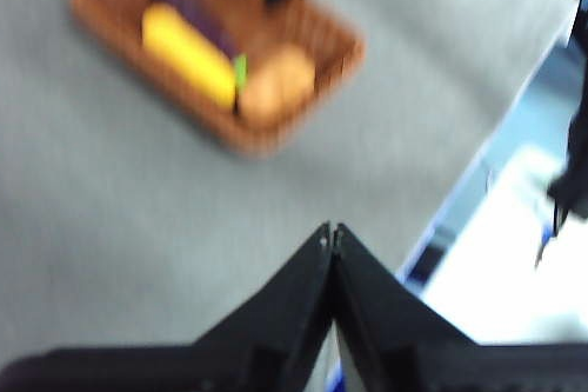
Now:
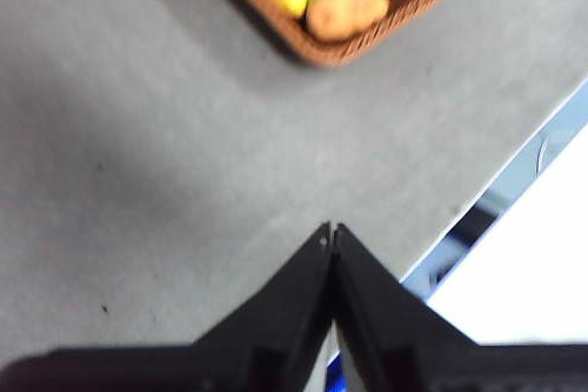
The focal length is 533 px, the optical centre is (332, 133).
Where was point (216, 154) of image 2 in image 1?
[165, 247]
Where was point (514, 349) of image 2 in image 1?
on the gripper
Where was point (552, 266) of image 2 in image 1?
[495, 302]
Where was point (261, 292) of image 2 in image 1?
on the gripper
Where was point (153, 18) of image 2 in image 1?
[90, 125]
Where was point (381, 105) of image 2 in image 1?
[317, 175]
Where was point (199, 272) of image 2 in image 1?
hidden
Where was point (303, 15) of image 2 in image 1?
[235, 103]
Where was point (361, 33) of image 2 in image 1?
[292, 112]
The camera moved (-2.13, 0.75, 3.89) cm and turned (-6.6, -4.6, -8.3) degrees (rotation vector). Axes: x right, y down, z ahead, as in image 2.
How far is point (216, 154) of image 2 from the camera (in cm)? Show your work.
Match in image 1: (165, 247)
Lens distortion: small
Corrected for the turn = (165, 247) rotated by (6.6, 4.6, 8.3) degrees = (203, 161)
Shift in x = 203 - 216 = -13 px
Pixels from centre = 203 - 332 = -129 px
Depth = (focal length * move right - pixels from centre * move ahead) / shift = (533 * (-2.13) - (-129) * 3.89) / (-13) = (-1135.29 - (-501.81)) / (-13) = -633.48 / (-13) = 48.7 cm
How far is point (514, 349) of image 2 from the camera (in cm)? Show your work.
Match in image 1: it moves with the camera, so can't triangulate
Estimated depth: about 5.7 cm
